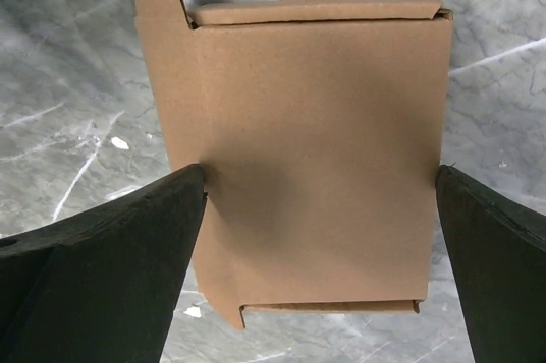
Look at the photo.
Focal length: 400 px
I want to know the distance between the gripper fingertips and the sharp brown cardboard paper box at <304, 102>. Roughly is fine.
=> 0.03 meters
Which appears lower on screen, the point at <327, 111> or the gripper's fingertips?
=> the gripper's fingertips
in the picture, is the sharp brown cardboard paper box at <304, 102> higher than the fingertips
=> yes
